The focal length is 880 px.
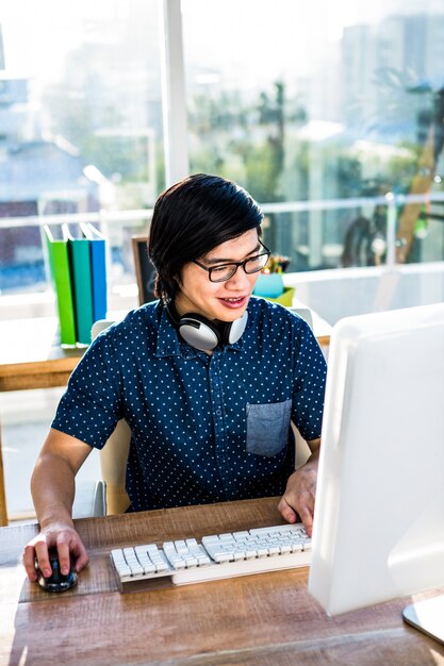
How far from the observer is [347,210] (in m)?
3.24

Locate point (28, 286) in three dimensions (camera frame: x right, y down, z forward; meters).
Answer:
(-0.66, -0.16, 2.98)

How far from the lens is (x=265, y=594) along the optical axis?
122 cm

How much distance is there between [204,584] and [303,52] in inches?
87.0

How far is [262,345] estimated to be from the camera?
5.54 feet

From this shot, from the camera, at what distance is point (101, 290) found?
7.98 feet

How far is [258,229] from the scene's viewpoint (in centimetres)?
161

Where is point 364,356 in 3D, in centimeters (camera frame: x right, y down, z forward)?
(15, 2, 90)

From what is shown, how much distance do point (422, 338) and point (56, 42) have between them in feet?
7.18

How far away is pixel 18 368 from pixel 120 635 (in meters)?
1.27

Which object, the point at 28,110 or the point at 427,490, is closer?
the point at 427,490

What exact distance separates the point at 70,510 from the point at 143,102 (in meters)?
1.79

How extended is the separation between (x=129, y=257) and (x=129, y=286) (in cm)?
10

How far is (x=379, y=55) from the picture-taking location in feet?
10.2

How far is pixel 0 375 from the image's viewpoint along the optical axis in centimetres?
228

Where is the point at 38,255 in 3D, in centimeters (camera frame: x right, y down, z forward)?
(-62, -26, 296)

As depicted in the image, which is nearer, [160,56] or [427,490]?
[427,490]

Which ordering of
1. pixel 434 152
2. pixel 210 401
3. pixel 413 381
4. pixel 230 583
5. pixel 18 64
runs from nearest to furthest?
pixel 413 381 < pixel 230 583 < pixel 210 401 < pixel 18 64 < pixel 434 152

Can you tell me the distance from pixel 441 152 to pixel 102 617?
2.58 metres

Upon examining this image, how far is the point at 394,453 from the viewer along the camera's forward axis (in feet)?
3.21

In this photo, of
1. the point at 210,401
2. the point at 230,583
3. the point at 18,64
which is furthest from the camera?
the point at 18,64

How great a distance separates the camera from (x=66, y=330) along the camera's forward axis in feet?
7.95

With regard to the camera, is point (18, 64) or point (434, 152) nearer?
point (18, 64)
